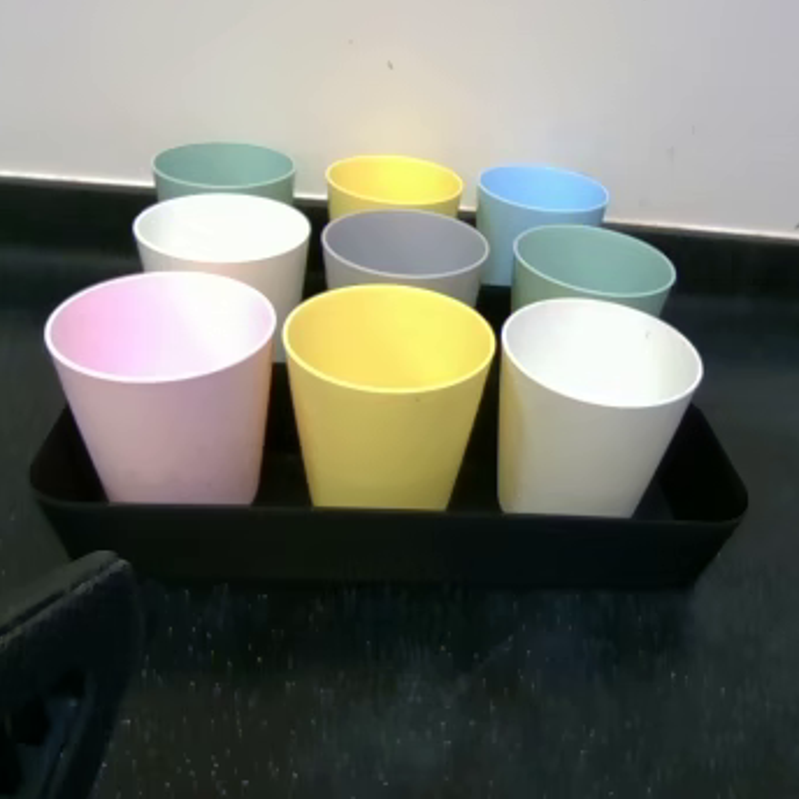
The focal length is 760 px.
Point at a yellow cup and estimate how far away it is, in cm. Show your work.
Pixel: (391, 347)
Edge pixels: (390, 286), (390, 507)
Apparent size = 507 - 286 = 221 px
Real size ≈ 8.3 cm
Depth = focal length * real size / apparent size = 760 * 8.3 / 221 = 28.5 cm
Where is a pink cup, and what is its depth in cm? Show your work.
Pixel: (159, 335)
Edge pixels: (160, 272), (160, 502)
Apparent size = 502 - 272 = 230 px
Real size ≈ 8.6 cm
Depth = focal length * real size / apparent size = 760 * 8.6 / 230 = 28.4 cm
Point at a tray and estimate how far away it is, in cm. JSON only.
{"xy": [277, 540], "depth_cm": 26.6}
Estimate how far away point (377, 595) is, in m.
0.28
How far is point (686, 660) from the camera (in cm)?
27.1
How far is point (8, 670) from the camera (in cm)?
8.1
